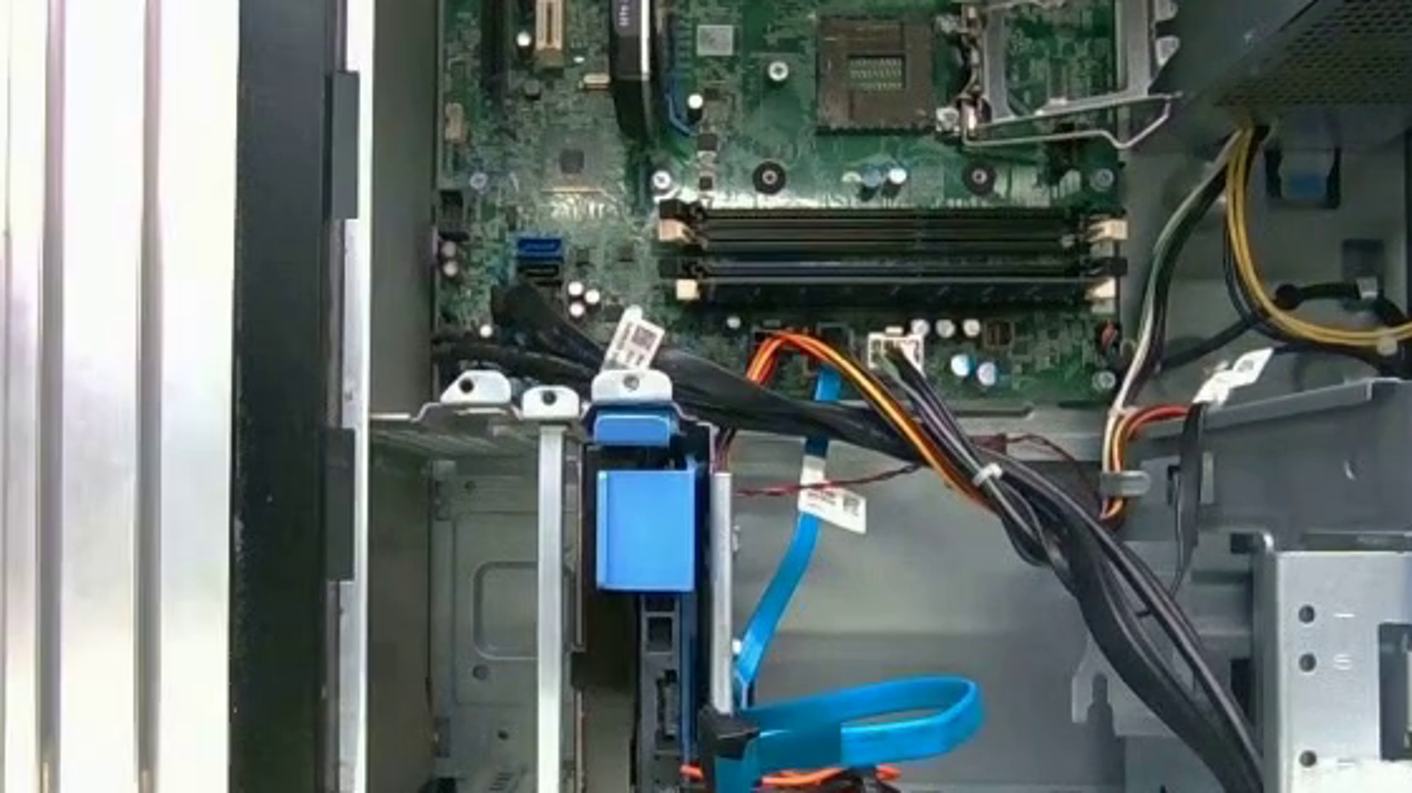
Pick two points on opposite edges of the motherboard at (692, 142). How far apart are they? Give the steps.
True span ≈ 23.9 cm
Edge pixels: (441, 142), (1111, 142)
Span in pixels = 1111 - 441 = 670 px
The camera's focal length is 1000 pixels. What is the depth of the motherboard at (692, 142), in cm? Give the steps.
Depth = focal length · true span / span in pixels = 1000 · 23.9 / 670 = 35.7 cm
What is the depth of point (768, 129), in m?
0.361
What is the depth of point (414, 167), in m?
0.331
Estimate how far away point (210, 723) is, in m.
0.384
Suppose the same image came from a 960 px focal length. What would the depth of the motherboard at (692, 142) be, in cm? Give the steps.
Depth = focal length · true span / span in pixels = 960 · 23.9 / 670 = 34.2 cm
